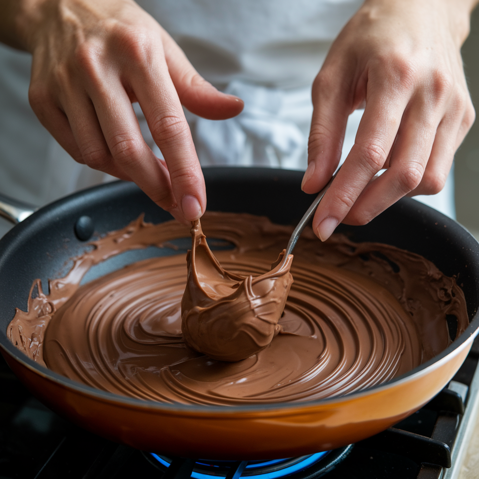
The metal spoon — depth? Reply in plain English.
14.1 inches or so.
